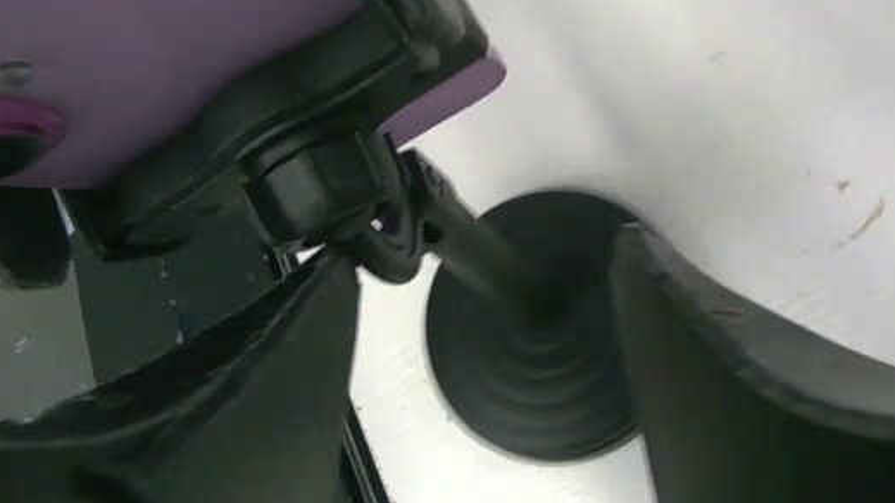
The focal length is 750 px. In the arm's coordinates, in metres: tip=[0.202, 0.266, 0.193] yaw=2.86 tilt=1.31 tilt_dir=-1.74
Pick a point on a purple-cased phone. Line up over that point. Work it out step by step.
Purple-cased phone: at (12, 26)
Where the gripper would land: (666, 357)
Offset right in the picture ≈ -0.024 m
Offset up in the picture ≈ 0.006 m
Picture right, in the arm's axes = (cos(yaw), sin(yaw)) = (cos(2.86), sin(2.86)) = (-0.961, 0.278)
Picture up, in the arm's axes = (-sin(yaw), cos(yaw)) = (-0.278, -0.961)
Move = offset right * picture right + offset up * picture up = -0.024 * (-0.961, 0.278) + 0.006 * (-0.278, -0.961) = (0.021, -0.012) m
Goal = tip + move = (0.202, 0.266) + (0.021, -0.012) = (0.223, 0.254) m
Length of the move = sqrt(0.021^2 + (-0.012)^2) = 0.024 m
Lined up already (within 0.02 m)? 0.024 >= 0.02, so no
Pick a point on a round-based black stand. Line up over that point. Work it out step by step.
Round-based black stand: at (526, 359)
Where the gripper would land: (666, 357)
Offset right in the picture ≈ -0.056 m
Offset up in the picture ≈ 0.002 m
Picture right, in the arm's axes = (cos(yaw), sin(yaw)) = (cos(2.86), sin(2.86)) = (-0.961, 0.278)
Picture up, in the arm's axes = (-sin(yaw), cos(yaw)) = (-0.278, -0.961)
Move = offset right * picture right + offset up * picture up = -0.056 * (-0.961, 0.278) + 0.002 * (-0.278, -0.961) = (0.053, -0.017) m
Goal = tip + move = (0.202, 0.266) + (0.053, -0.017) = (0.255, 0.249) m
Length of the move = sqrt(0.053^2 + (-0.017)^2) = 0.056 m
Lined up already (within 0.02 m)? 0.056 >= 0.02, so no
